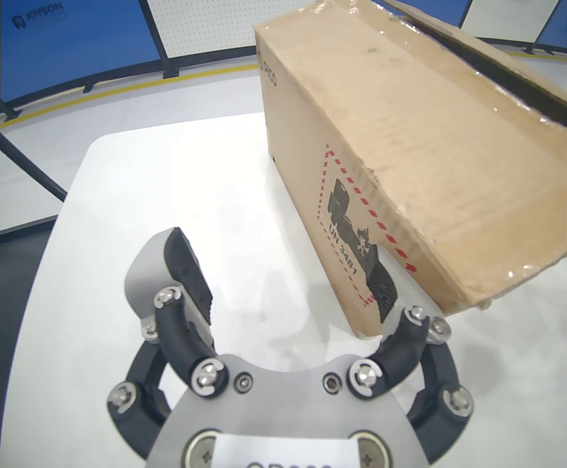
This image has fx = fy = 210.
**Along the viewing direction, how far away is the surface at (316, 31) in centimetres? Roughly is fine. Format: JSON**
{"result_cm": 16}

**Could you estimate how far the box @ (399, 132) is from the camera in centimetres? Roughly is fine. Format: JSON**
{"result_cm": 10}

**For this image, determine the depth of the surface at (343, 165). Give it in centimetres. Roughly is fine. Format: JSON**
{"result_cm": 12}

